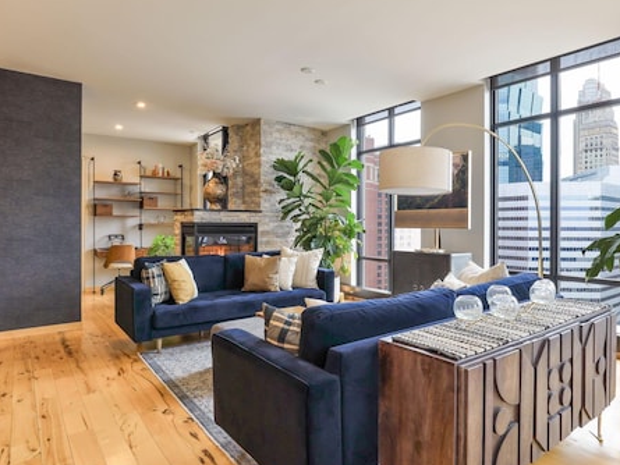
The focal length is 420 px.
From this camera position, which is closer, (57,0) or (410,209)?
(57,0)

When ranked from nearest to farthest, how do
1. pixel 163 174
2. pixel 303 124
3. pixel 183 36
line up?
1. pixel 183 36
2. pixel 303 124
3. pixel 163 174

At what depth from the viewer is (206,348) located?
4132 mm

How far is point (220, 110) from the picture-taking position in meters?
6.27

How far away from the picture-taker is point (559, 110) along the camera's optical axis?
413 centimetres

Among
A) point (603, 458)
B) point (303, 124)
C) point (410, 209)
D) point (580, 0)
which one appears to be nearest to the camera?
point (603, 458)

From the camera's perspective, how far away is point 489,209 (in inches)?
191

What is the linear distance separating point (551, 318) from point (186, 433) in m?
2.10

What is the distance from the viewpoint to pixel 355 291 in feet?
21.9

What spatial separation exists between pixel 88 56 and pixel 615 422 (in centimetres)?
525

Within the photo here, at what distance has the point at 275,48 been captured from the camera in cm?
394

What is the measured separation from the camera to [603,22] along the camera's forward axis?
123 inches

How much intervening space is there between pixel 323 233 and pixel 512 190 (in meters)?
2.63

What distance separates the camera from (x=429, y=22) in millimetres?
3307

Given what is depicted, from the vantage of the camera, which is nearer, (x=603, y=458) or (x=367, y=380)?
(x=367, y=380)

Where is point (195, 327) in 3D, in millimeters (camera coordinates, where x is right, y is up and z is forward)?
(-1042, -886, 4099)

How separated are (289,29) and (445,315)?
2.71 metres

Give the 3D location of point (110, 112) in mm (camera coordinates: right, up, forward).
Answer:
(-2857, 1761, 6430)

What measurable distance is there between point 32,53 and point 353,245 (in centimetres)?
439

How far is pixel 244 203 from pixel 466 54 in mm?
4227

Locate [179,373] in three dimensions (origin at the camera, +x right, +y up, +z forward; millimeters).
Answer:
(-1012, -1113, 3493)

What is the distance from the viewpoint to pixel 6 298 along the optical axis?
4.73m

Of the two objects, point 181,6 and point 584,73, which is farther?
point 584,73
